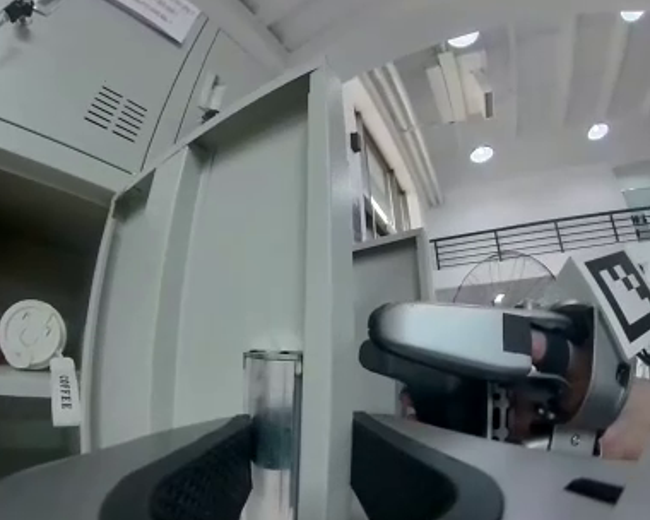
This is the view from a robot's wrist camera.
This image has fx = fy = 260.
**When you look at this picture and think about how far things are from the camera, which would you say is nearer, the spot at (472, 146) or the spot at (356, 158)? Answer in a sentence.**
The nearer one is the spot at (356, 158).

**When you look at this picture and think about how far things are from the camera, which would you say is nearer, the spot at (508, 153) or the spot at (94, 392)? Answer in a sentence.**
The nearer one is the spot at (94, 392).

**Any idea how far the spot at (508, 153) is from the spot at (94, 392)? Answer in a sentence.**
That's roughly 7.02 m.

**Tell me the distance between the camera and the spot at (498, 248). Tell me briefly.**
5.52 m from the camera.

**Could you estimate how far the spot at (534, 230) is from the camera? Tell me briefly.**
Somewhere near 5.20 m.

